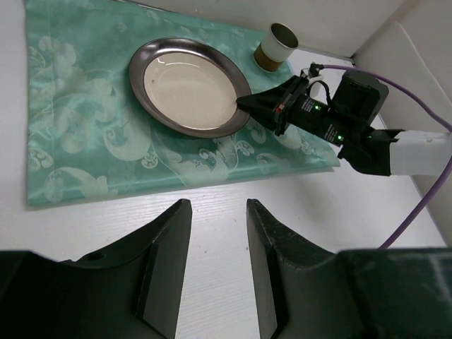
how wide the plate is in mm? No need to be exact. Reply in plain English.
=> Side to side, the width of the plate is about 224 mm.
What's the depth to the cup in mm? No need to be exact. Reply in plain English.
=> The camera is separated from the cup by 577 mm.
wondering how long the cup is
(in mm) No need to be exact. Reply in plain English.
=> In the real world, the longest dimension of the cup is about 104 mm.
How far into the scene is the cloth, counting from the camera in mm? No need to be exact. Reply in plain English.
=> From where the picture was taken, the cloth is about 390 mm away.
